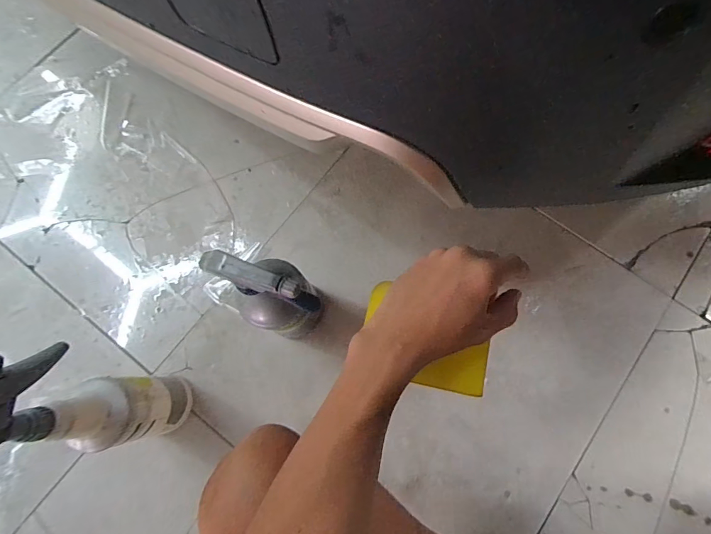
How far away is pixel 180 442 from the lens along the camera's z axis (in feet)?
2.10

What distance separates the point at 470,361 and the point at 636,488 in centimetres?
49.1

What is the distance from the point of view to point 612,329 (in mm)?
613

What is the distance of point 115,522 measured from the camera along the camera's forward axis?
70.5cm

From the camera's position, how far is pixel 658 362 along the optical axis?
589 mm

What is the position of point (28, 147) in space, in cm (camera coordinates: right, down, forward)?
(-60.7, -22.4, 80.4)

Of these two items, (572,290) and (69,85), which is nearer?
(572,290)

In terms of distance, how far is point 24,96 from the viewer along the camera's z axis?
84.4cm

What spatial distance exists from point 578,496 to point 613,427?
0.376ft

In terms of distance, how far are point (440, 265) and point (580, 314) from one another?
47.8 centimetres

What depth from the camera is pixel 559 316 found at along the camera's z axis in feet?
2.06

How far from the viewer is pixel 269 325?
1.753 ft

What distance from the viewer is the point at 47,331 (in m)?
0.66

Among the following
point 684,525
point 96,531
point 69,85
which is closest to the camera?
point 684,525

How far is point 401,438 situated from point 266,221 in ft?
1.39

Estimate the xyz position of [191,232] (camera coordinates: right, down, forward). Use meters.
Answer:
(-0.283, -0.060, 0.727)

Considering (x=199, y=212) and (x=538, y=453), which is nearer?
(x=538, y=453)

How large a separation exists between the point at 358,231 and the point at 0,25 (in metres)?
0.88

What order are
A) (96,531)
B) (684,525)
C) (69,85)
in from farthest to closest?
(69,85)
(96,531)
(684,525)

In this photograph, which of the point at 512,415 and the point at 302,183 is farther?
the point at 302,183

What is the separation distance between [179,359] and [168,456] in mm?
153

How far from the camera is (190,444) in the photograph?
0.64m

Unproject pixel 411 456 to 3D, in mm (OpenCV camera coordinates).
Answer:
(87, 286, 593)
